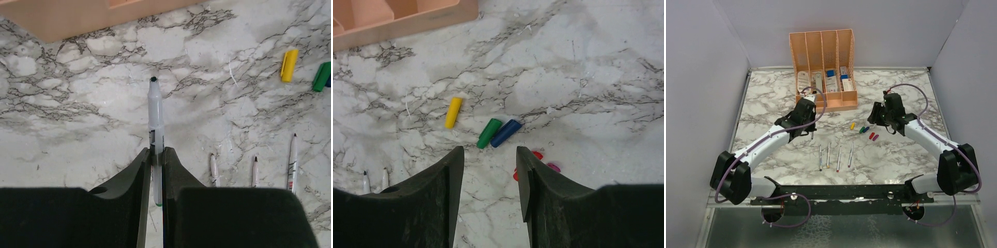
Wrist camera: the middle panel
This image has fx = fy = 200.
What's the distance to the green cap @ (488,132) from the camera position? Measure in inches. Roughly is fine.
9 inches

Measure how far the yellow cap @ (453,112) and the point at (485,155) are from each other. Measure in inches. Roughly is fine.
3 inches

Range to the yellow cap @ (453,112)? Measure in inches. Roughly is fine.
10 inches

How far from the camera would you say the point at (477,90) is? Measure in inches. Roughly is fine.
10 inches

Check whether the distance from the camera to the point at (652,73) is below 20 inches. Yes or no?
Yes

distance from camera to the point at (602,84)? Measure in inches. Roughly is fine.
8 inches

